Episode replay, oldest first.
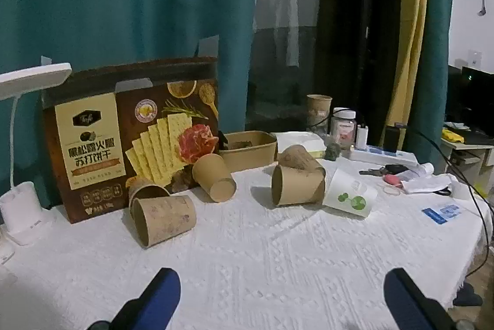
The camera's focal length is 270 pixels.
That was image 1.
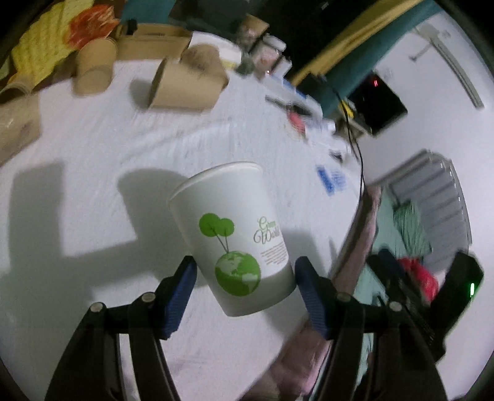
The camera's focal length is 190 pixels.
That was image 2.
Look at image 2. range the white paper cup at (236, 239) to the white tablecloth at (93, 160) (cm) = 17.1
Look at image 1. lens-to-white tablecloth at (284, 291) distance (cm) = 31.9
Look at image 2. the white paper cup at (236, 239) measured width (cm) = 5.3
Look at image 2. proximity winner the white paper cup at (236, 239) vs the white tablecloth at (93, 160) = white paper cup
